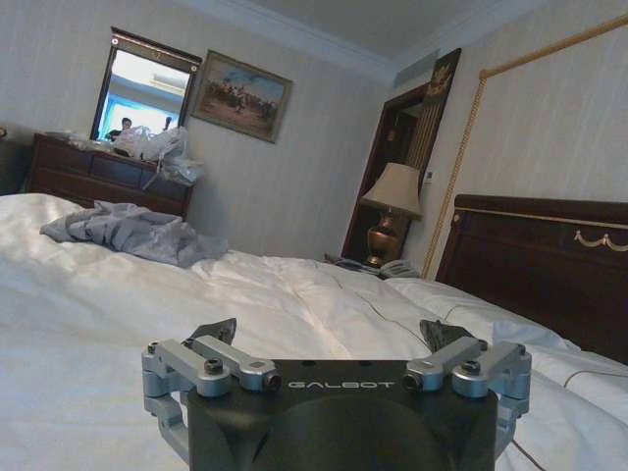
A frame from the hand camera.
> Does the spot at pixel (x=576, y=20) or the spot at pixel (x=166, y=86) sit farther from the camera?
The spot at pixel (x=166, y=86)
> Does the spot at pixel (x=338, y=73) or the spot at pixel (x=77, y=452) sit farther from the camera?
The spot at pixel (x=338, y=73)
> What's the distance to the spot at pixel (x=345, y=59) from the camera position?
Approx. 3.76 m
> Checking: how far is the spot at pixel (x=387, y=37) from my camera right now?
Approx. 3.41 m
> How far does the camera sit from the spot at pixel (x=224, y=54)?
Approx. 3.49 m
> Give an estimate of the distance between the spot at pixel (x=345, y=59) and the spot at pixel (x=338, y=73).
Approx. 0.16 m
